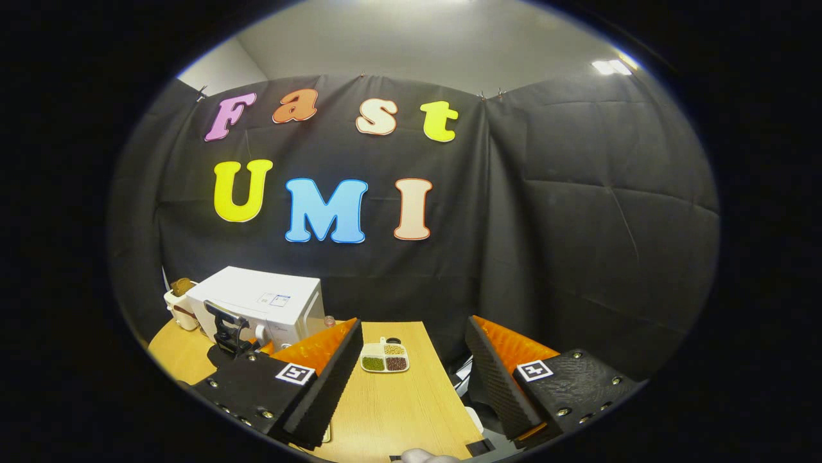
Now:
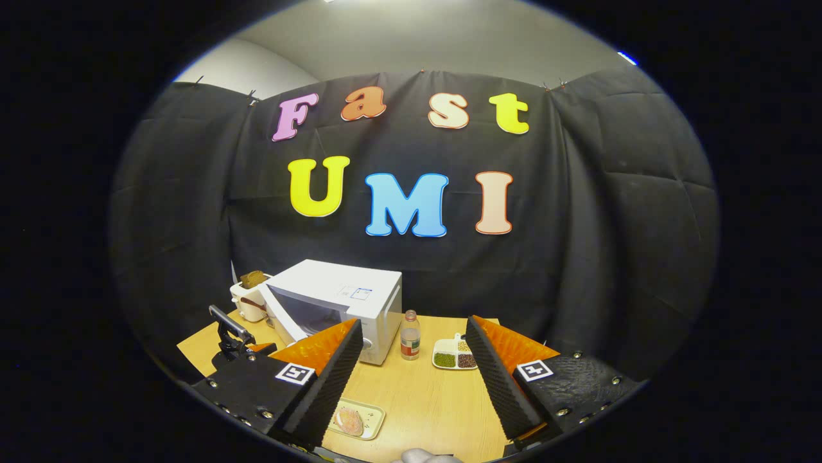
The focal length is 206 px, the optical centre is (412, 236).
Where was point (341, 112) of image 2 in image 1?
[273, 114]
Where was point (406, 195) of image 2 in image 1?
[325, 201]
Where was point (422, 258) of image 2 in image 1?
[341, 264]
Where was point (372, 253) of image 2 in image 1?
[291, 259]
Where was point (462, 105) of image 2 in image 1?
[392, 112]
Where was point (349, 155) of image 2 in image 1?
[273, 159]
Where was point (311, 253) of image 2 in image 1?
[231, 260]
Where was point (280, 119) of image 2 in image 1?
[216, 119]
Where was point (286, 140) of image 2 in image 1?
[217, 140]
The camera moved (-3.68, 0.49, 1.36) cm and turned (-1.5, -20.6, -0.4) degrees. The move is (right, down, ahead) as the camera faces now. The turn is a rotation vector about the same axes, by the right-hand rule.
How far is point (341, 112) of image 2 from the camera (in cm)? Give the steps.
Same point in image 1: (273, 114)
Lens distortion: too large to triangulate
Estimated depth ≈ 80.8 cm
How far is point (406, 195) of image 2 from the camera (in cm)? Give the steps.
Same point in image 1: (325, 201)
Lens distortion: small
With the camera's turn undone = (325, 201) rotated by (1.5, 20.6, 0.4) degrees = (404, 198)
Shift in y = 198 - 195 = 3 px, too small to triangulate
Estimated depth ≈ 85.2 cm
